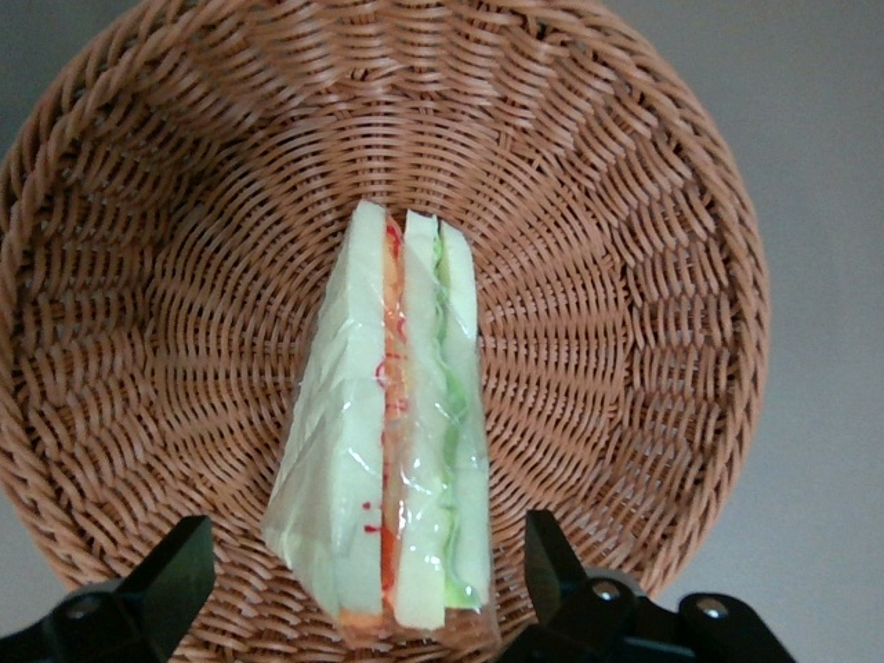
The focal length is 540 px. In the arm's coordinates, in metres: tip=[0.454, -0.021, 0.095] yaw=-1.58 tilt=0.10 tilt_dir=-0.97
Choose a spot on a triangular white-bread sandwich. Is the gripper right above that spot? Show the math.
Triangular white-bread sandwich: pixel (394, 441)
Spot straight below the gripper: (405, 509)
Gap right in the picture: about -0.003 m
Gap up in the picture: about 0.024 m
Picture right, in the arm's axes = (cos(yaw), sin(yaw)) = (cos(-1.58), sin(-1.58)) = (-0.009, -1.000)
Picture up, in the arm's axes = (-sin(yaw), cos(yaw)) = (1.000, -0.009)
Move = gap right * picture right + gap up * picture up = -0.003 * (-0.009, -1.000) + 0.024 * (1.000, -0.009) = (0.024, 0.003) m
New position = tip + move = (0.454, -0.021) + (0.024, 0.003) = (0.478, -0.018) m
Distance to move = sqrt(0.024^2 + 0.003^2) = 0.024 m
Lined up (within 0.02 m)? 0.024 >= 0.02, so no
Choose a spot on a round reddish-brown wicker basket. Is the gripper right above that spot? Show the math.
Round reddish-brown wicker basket: pixel (622, 207)
Spot straight below the gripper: (405, 509)
Gap right in the picture: about 0.096 m
Gap up in the picture: about 0.100 m
Picture right, in the arm's axes = (cos(yaw), sin(yaw)) = (cos(-1.58), sin(-1.58)) = (-0.009, -1.000)
Picture up, in the arm's axes = (-sin(yaw), cos(yaw)) = (1.000, -0.009)
Move = gap right * picture right + gap up * picture up = 0.096 * (-0.009, -1.000) + 0.100 * (1.000, -0.009) = (0.099, -0.097) m
New position = tip + move = (0.454, -0.021) + (0.099, -0.097) = (0.553, -0.118) m
Distance to move = sqrt(0.099^2 + (-0.097)^2) = 0.139 m
Lined up (within 0.02 m)? 0.139 >= 0.02, so no
